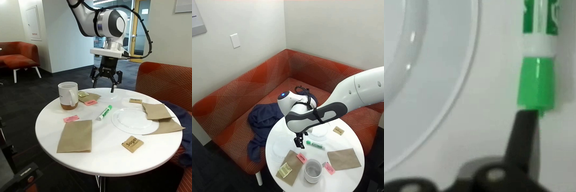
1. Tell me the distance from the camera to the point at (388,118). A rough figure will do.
about 24 centimeters
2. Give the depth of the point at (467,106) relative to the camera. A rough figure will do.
about 24 centimeters
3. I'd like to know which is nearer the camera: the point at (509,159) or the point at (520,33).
the point at (509,159)
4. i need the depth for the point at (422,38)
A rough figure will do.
about 24 centimeters
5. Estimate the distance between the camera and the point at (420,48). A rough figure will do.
about 24 centimeters
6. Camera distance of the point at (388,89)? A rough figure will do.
about 24 centimeters
